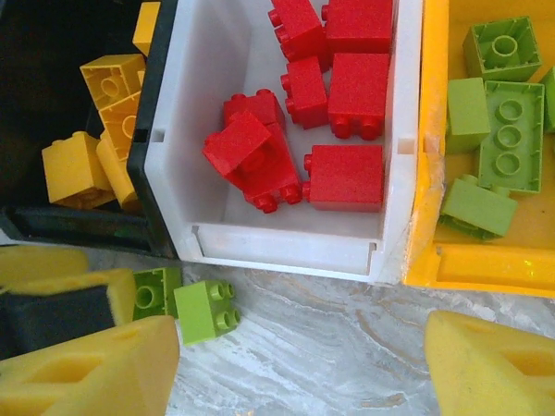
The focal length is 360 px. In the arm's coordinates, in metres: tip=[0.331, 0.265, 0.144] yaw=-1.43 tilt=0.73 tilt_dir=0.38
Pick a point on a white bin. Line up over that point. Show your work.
White bin: at (277, 244)
Going straight down, the gripper lands at: (345, 308)
Error right in the image ≈ -0.028 m
Error up in the image ≈ 0.033 m
Image right, in the arm's axes = (cos(yaw), sin(yaw)) = (cos(-1.43), sin(-1.43)) = (0.140, -0.990)
Image up, in the arm's axes = (-sin(yaw), cos(yaw)) = (0.990, 0.140)
Move = error right × image right + error up × image up = -0.028 × (0.140, -0.990) + 0.033 × (0.990, 0.140) = (0.029, 0.032) m
New position = tip + move = (0.331, 0.265) + (0.029, 0.032) = (0.360, 0.297) m
Length of the move = √(0.029² + 0.032²) = 0.043 m
Lined up already (within 0.02 m)? 0.043 ≥ 0.02, so no
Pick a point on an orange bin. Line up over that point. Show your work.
Orange bin: at (500, 263)
Going straight down, the gripper lands at: (345, 308)
Error right in the image ≈ 0.076 m
Error up in the image ≈ 0.021 m
Image right, in the arm's axes = (cos(yaw), sin(yaw)) = (cos(-1.43), sin(-1.43)) = (0.140, -0.990)
Image up, in the arm's axes = (-sin(yaw), cos(yaw)) = (0.990, 0.140)
Move = error right × image right + error up × image up = 0.076 × (0.140, -0.990) + 0.021 × (0.990, 0.140) = (0.031, -0.072) m
New position = tip + move = (0.331, 0.265) + (0.031, -0.072) = (0.362, 0.193) m
Length of the move = √(0.031² + (-0.072)²) = 0.078 m
Lined up already (within 0.02 m)? 0.078 ≥ 0.02, so no
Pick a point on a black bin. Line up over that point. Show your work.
Black bin: at (139, 168)
Going straight down, the gripper lands at: (345, 308)
Error right in the image ≈ -0.085 m
Error up in the image ≈ 0.067 m
Image right, in the arm's axes = (cos(yaw), sin(yaw)) = (cos(-1.43), sin(-1.43)) = (0.140, -0.990)
Image up, in the arm's axes = (-sin(yaw), cos(yaw)) = (0.990, 0.140)
Move = error right × image right + error up × image up = -0.085 × (0.140, -0.990) + 0.067 × (0.990, 0.140) = (0.054, 0.094) m
New position = tip + move = (0.331, 0.265) + (0.054, 0.094) = (0.385, 0.359) m
Length of the move = √(0.054² + 0.094²) = 0.108 m
Lined up already (within 0.02 m)? 0.108 ≥ 0.02, so no
